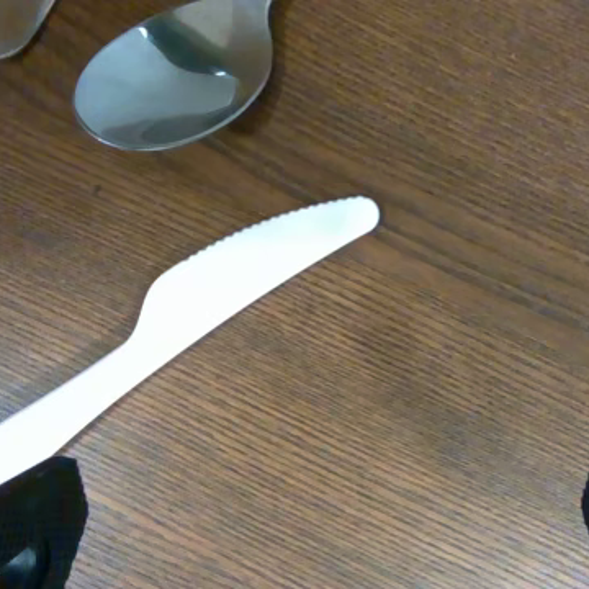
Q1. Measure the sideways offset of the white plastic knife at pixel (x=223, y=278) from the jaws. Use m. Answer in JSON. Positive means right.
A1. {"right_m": -0.034}

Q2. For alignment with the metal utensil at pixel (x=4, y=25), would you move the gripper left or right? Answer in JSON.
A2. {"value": "left"}

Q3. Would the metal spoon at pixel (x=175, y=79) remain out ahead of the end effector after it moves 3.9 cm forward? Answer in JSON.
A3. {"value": true}

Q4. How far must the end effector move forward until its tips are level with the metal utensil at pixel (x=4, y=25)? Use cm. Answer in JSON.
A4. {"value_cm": 11.8}

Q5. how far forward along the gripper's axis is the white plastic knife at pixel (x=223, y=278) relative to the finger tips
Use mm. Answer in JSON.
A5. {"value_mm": 76}

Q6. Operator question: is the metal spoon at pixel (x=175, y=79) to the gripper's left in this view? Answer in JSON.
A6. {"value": true}

